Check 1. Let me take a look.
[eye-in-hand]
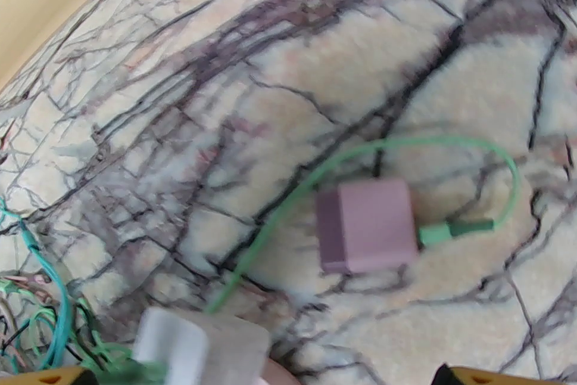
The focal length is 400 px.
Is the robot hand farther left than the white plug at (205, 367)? Nope.
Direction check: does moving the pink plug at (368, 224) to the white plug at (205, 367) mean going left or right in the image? Left.
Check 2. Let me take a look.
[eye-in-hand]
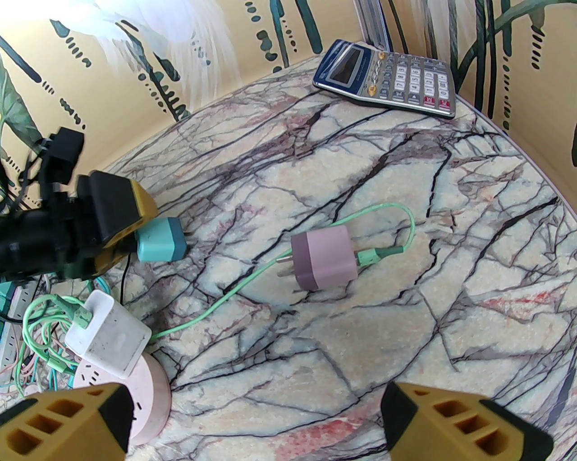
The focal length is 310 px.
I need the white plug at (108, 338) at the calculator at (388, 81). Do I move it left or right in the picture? Right.
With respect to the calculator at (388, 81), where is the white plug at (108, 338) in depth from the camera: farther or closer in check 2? Closer.
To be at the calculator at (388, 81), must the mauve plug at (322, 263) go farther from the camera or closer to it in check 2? Farther.
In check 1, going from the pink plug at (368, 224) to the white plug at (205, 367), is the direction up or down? Down.
